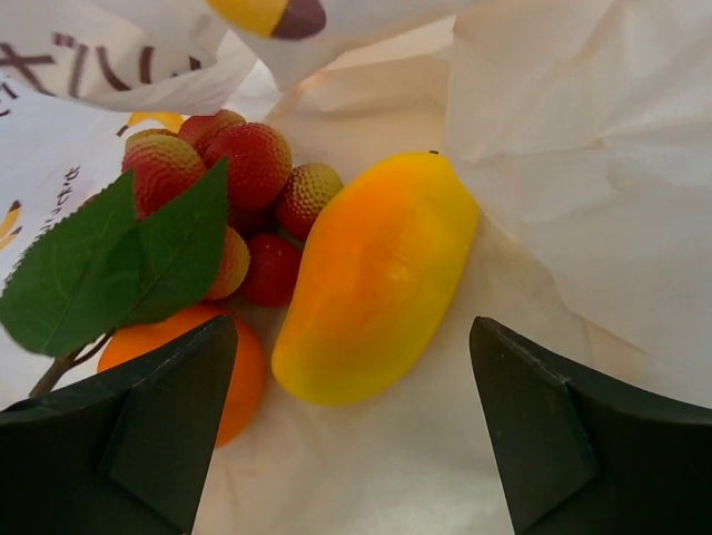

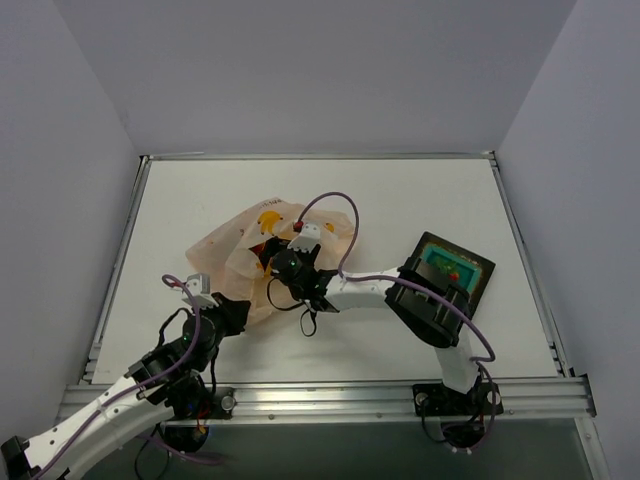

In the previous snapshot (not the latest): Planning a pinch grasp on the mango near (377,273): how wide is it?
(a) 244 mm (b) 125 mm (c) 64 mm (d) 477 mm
c
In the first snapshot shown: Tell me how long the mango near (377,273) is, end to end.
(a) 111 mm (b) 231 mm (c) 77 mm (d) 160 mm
a
